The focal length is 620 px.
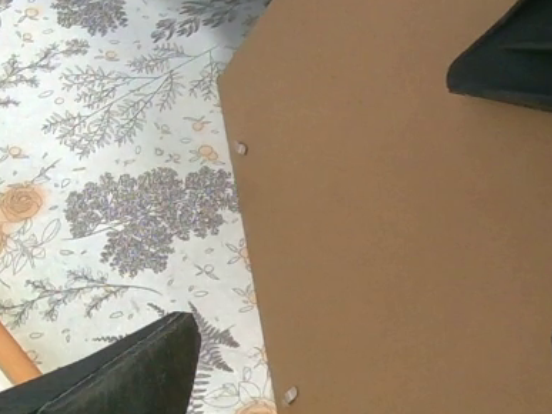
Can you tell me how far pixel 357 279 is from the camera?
0.369 m

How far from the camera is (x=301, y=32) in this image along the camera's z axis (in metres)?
0.439

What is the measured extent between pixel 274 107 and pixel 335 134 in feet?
0.278

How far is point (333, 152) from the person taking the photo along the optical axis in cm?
39.9

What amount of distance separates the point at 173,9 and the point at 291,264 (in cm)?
29.0

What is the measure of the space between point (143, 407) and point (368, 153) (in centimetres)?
26.9

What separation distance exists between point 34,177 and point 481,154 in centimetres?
34.4

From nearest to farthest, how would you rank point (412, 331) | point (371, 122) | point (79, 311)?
point (412, 331), point (371, 122), point (79, 311)

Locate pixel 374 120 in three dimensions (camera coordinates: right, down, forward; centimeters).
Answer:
(5.9, -5.1, 36.3)

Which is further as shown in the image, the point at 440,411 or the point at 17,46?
the point at 17,46

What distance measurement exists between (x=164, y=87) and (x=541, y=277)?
386 mm

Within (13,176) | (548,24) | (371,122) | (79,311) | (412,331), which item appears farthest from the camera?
(13,176)

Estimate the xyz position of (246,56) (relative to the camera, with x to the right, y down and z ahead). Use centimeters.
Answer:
(-2.1, -12.0, 51.0)

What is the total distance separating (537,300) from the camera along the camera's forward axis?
25.5 cm

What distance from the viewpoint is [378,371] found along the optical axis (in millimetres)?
346

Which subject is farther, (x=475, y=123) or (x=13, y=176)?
(x=13, y=176)

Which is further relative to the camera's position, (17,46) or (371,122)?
(17,46)

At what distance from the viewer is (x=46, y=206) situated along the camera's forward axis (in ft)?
1.593

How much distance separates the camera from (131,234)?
0.485 meters

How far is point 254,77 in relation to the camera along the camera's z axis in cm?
49.8

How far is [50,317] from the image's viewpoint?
449 mm

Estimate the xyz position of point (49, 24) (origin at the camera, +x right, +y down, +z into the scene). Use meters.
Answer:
(-0.184, -0.151, 0.561)

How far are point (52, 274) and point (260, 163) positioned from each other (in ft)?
0.547
